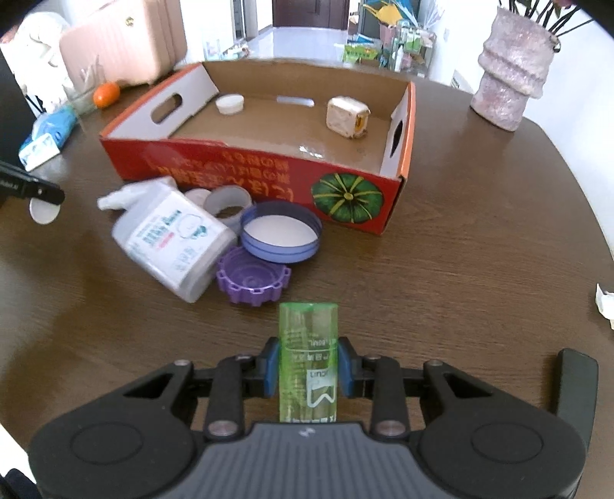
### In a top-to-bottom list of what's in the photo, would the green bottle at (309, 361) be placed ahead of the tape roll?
no

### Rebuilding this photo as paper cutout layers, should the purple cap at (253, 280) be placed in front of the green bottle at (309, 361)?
no

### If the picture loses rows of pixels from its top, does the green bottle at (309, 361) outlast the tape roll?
yes

